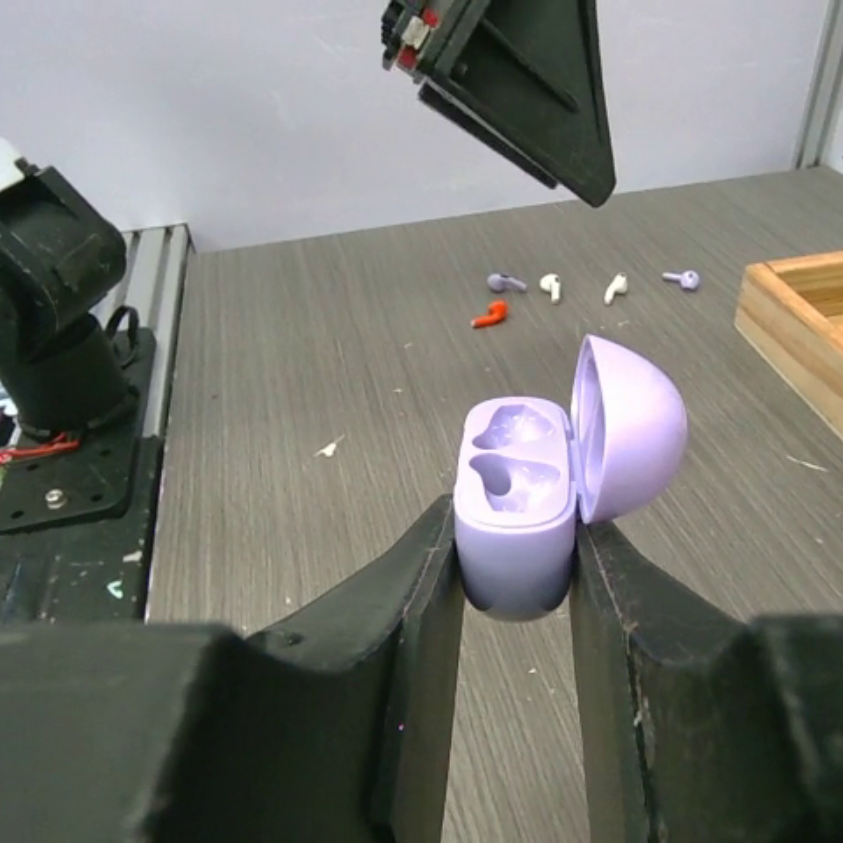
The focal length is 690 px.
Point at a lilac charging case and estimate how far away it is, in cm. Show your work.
Location: (538, 469)
Edge pixels: (461, 566), (647, 361)
Size in the image = sqrt((647 - 461)^2 + (566 - 361)^2) = 277 px
True size: about 4.6 cm
Depth = focal length * true size / size in the image = 690 * 4.6 / 277 = 11.5 cm
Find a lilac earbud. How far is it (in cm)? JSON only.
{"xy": [689, 280], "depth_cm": 57.3}
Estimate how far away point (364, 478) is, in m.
0.409
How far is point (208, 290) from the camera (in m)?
0.584
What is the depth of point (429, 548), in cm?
11.1
